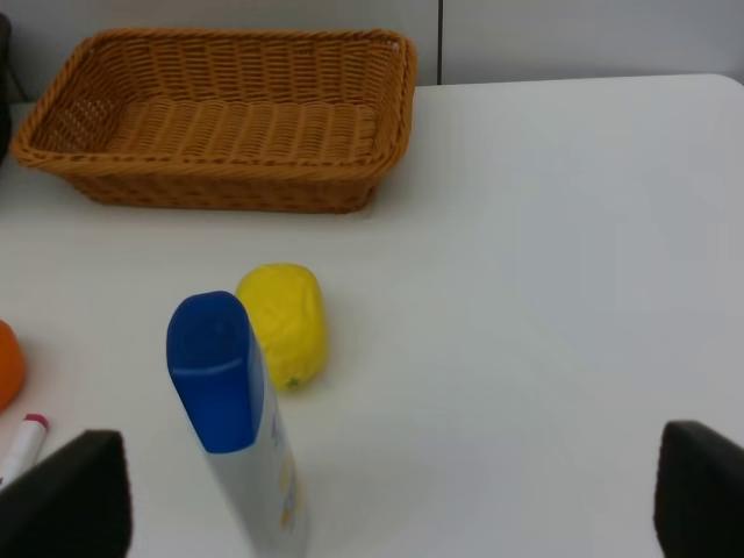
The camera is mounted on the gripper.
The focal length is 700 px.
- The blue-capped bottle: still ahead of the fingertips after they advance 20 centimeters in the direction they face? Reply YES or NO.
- NO
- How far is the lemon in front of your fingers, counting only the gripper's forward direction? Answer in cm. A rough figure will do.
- 29 centimeters
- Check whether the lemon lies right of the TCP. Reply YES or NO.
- NO
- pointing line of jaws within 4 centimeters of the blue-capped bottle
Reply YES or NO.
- NO
